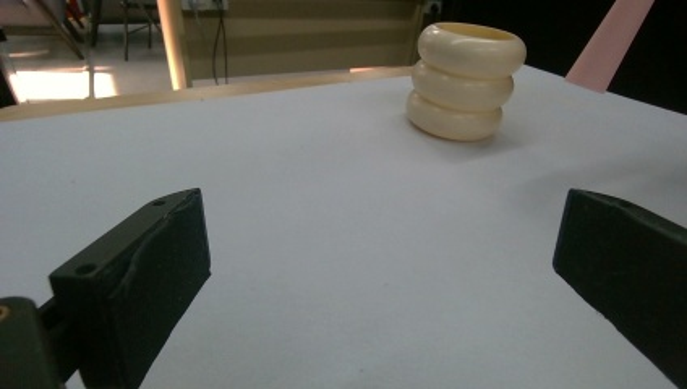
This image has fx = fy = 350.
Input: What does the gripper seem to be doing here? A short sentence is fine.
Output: It seems to be open and possibly approaching the cream-coloured ringed object on the table to pick it up.
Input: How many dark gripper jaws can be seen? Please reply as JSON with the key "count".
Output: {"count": 2}
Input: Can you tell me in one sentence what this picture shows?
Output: Two dark gripper jaws reach over a white tabletop holding a cream-coloured object with three stacked rounded rings, with part of a pink object at the upper right.
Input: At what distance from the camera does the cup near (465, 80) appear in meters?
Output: The depth is 0.327 metres.
